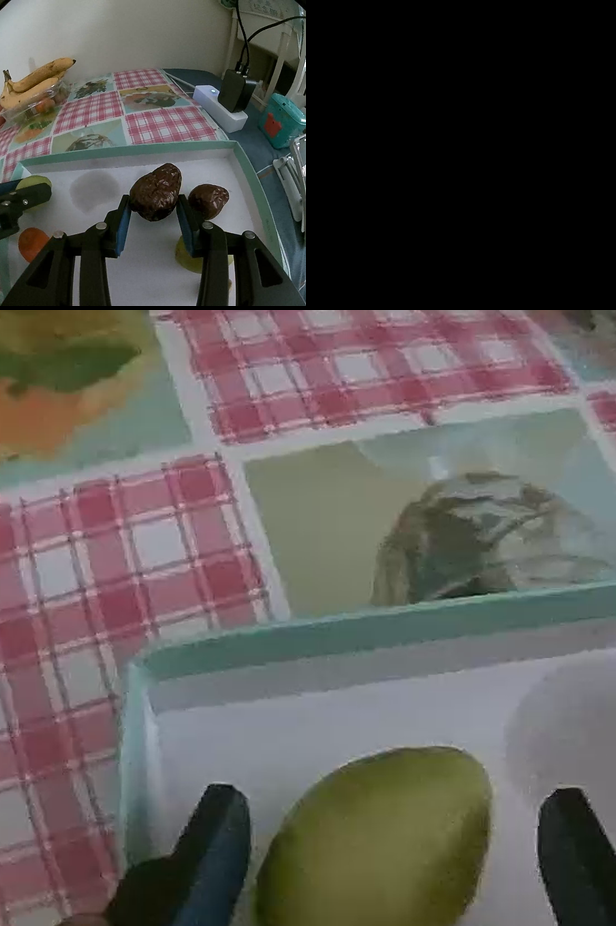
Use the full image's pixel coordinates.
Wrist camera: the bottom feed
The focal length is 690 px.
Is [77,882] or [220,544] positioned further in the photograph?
[220,544]

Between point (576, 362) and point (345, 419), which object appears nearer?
point (345, 419)

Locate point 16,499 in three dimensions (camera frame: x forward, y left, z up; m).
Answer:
(0.164, 0.076, 0.030)

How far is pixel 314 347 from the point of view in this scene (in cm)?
20.3

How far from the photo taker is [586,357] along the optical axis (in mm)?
223

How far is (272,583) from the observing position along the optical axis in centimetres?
16.6

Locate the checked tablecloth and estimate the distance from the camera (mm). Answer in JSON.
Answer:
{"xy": [20, 607], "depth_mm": 154}

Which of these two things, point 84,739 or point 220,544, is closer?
point 84,739

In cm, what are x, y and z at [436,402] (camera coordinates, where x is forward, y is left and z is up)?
(19.9, -3.8, 6.6)

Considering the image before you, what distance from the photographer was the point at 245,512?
17.2 cm

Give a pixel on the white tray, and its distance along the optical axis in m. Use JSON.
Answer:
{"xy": [332, 637], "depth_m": 0.139}

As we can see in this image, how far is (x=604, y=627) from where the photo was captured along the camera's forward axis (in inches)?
6.51

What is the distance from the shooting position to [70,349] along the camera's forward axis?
192 millimetres

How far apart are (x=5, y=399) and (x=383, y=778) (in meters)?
0.15

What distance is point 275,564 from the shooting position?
168mm

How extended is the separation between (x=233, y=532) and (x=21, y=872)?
0.312ft

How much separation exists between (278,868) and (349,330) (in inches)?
6.80

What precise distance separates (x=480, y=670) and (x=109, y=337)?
5.90 inches

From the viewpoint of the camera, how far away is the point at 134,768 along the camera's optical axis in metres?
0.12

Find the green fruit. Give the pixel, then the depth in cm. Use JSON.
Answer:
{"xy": [376, 871], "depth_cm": 9.6}
